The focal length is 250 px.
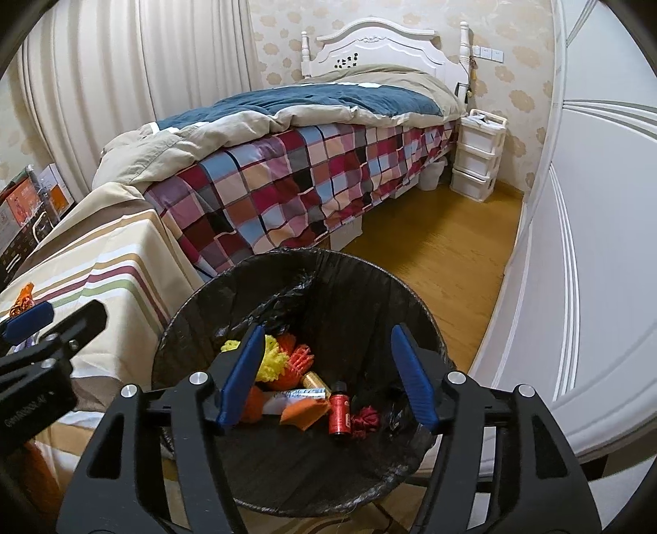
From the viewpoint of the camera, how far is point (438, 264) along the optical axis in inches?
41.76

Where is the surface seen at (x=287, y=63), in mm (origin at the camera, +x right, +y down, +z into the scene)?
(-425, -2046, 1950)

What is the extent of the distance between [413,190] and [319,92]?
2.849 ft

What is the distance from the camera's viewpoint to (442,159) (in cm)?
139.0

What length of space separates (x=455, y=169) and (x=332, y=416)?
165.9 cm

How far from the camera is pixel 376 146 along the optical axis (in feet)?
2.730

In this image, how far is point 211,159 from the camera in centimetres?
45.3

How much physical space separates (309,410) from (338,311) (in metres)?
0.120

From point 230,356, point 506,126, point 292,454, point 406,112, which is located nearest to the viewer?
point 230,356

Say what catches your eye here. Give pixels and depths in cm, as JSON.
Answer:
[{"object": "black-lined bin", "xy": [415, 300], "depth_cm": 23.4}]

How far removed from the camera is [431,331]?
0.683 feet

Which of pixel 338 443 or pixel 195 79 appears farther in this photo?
pixel 195 79

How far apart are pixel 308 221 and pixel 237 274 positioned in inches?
17.91

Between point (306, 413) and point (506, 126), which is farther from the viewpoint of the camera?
point (506, 126)

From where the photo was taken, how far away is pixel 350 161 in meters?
0.761

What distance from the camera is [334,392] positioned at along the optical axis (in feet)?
0.870

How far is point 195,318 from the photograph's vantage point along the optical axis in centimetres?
25.3

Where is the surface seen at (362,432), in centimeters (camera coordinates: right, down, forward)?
(3.7, 18.5, 23.4)
